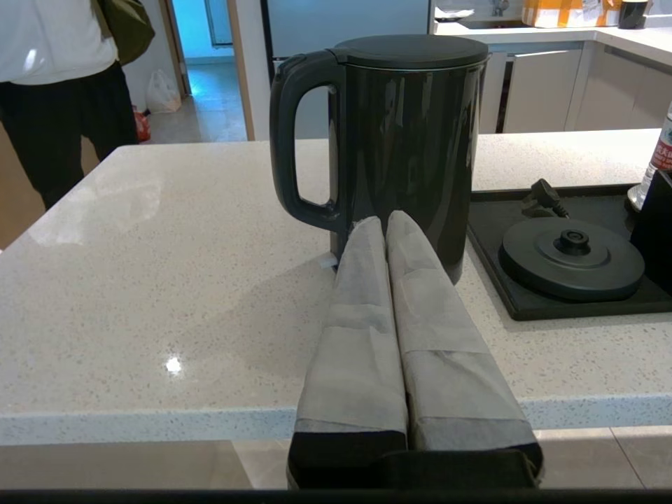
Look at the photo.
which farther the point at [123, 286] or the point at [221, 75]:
the point at [221, 75]
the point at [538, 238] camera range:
50.5 cm
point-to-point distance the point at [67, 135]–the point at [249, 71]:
81.9 cm
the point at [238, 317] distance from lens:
45.1 cm
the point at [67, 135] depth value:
154.2 cm
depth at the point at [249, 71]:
203.0 cm
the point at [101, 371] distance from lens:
40.6 cm
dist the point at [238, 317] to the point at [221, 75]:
566.1 cm
